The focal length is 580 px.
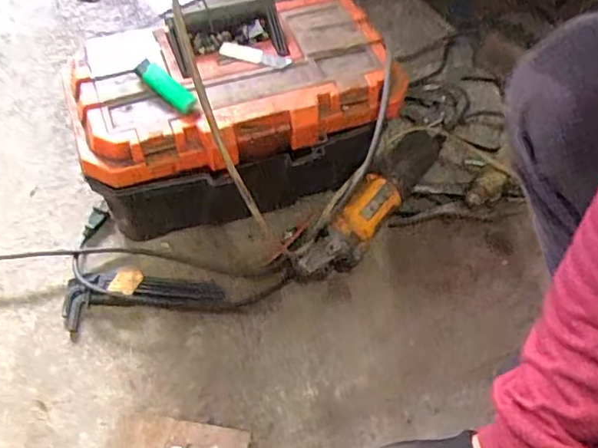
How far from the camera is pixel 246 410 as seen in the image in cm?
67.4

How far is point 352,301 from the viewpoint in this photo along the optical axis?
771 millimetres

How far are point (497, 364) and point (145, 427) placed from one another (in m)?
0.417

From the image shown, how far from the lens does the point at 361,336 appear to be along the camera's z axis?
747 mm

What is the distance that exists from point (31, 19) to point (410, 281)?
31.60 inches

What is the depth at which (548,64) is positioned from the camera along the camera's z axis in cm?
42.7

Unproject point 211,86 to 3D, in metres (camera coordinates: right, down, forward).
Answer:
(-0.098, -0.155, 0.646)

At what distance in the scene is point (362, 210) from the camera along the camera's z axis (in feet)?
2.446

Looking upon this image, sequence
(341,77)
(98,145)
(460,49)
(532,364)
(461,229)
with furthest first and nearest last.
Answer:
(460,49)
(461,229)
(341,77)
(98,145)
(532,364)

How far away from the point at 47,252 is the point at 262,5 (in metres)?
0.421

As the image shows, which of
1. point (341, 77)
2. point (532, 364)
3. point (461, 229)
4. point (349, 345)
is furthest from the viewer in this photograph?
point (461, 229)

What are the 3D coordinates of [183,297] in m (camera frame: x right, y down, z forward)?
(-0.149, 0.094, 0.735)

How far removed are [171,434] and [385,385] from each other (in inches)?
10.28

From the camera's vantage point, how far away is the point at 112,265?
748 millimetres

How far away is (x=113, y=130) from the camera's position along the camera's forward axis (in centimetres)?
60.6

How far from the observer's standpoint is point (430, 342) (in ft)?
2.451

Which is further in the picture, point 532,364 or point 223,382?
point 223,382

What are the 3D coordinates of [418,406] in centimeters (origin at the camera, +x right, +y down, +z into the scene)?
(14.1, 21.7, 69.5)

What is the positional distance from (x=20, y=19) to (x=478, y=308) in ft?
2.996

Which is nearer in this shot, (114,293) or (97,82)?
(97,82)

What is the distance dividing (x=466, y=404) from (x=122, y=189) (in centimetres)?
47.2

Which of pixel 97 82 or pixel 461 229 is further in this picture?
pixel 461 229

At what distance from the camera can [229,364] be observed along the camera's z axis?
27.56 inches
